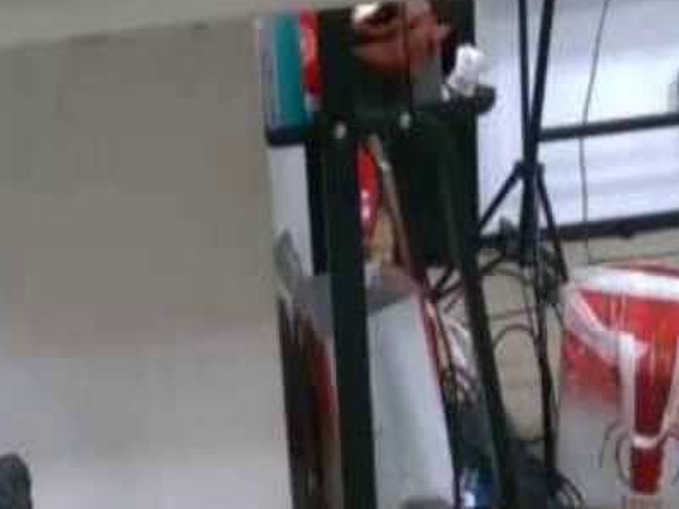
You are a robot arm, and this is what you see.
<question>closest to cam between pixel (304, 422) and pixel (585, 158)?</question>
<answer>pixel (304, 422)</answer>
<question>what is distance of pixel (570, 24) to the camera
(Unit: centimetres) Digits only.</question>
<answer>289.3</answer>
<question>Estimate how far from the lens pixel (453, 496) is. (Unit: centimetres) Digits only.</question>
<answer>117.7</answer>
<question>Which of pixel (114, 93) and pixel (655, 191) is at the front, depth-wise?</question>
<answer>pixel (114, 93)</answer>
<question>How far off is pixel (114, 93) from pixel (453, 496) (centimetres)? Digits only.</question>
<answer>65.3</answer>
